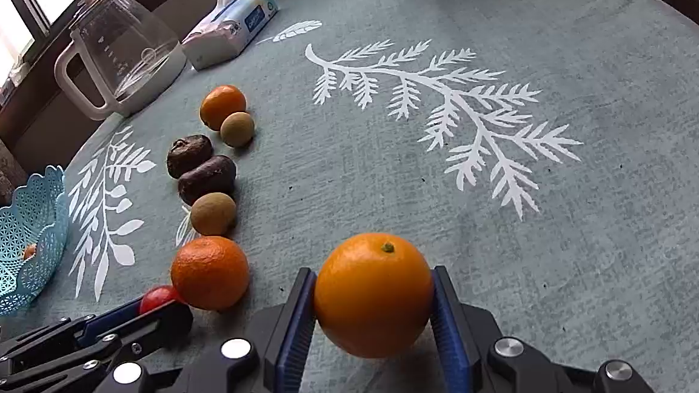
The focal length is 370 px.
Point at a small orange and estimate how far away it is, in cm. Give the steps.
Position in the image: (374, 286)
Endpoints: (314, 288), (431, 301)
Size in the image = √((431 - 314)² + (301 - 288)²) = 118 px
Real size ≈ 3.4 cm
Depth = focal length · real size / size in the image = 370 · 3.4 / 118 = 10.7 cm
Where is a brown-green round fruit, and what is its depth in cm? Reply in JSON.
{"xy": [212, 212], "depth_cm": 20.3}
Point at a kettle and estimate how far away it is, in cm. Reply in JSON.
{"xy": [131, 54], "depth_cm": 46.7}
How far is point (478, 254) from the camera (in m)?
0.144
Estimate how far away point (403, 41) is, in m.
0.285
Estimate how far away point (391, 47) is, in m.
0.285
